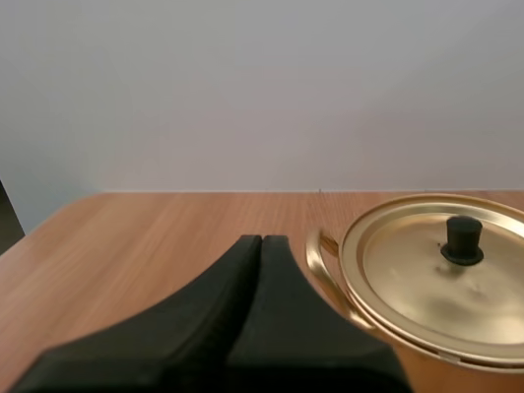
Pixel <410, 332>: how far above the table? Its height is 7.1 centimeters.
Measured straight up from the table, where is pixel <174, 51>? Its height is 18.8 centimeters.
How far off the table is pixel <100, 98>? It's 13.4 centimeters up.
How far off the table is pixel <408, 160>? It's 4.3 centimeters up.
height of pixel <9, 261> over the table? It's 0.0 centimeters up.
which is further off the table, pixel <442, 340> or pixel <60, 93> Pixel <60, 93> is higher.
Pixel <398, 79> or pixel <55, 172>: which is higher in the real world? Pixel <398, 79> is higher.
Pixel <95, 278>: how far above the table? Its height is 0.0 centimeters.
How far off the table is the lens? The camera is at 24.4 centimeters.
